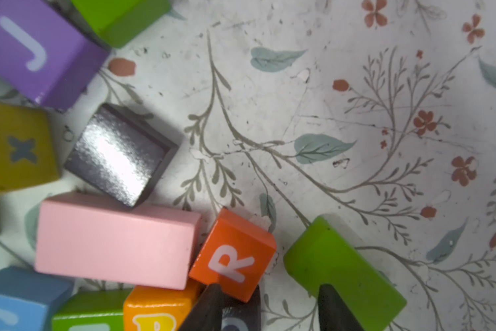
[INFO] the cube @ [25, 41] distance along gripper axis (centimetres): 3
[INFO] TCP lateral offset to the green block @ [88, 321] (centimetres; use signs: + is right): -8
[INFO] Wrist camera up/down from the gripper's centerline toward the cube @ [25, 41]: up
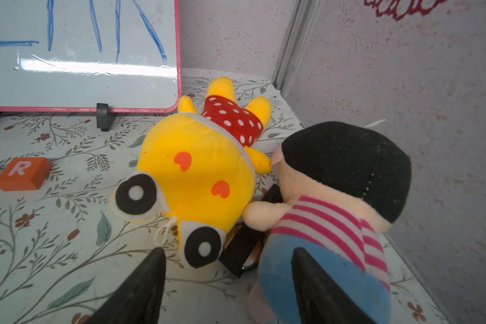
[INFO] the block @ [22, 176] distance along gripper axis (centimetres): 9
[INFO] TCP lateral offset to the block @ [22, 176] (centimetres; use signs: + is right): -20
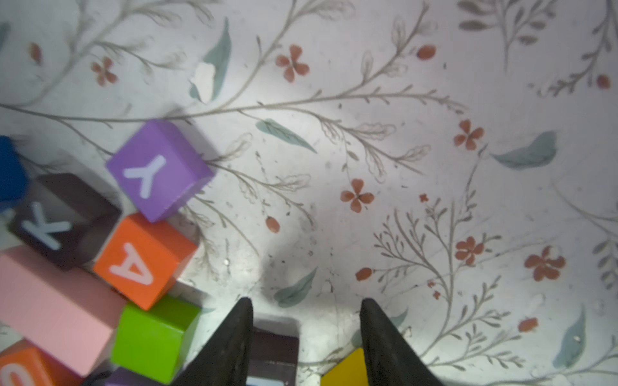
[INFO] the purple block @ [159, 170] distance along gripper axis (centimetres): 2
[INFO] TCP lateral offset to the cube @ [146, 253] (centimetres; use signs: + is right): -7
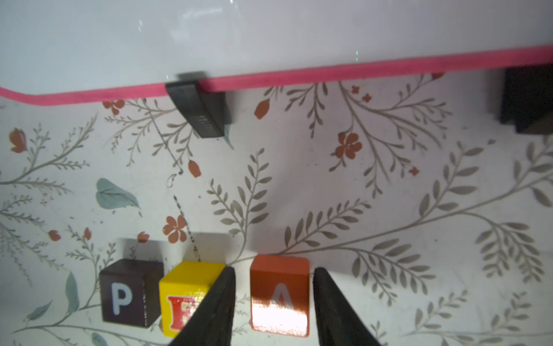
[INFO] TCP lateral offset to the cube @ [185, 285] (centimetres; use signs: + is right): -4
